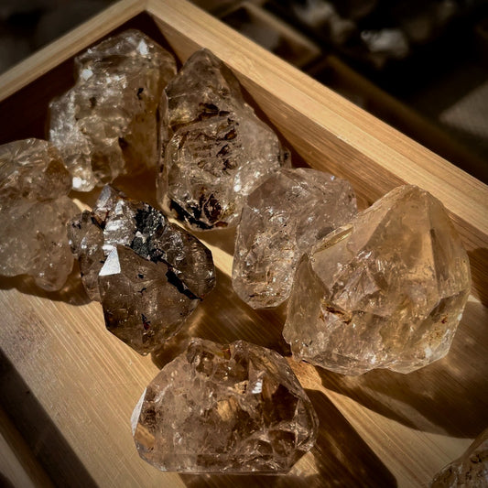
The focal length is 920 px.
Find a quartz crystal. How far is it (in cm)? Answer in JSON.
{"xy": [382, 289], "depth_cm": 21.1}
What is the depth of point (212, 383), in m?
0.21
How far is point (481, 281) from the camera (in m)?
0.23
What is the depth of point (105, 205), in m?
0.23
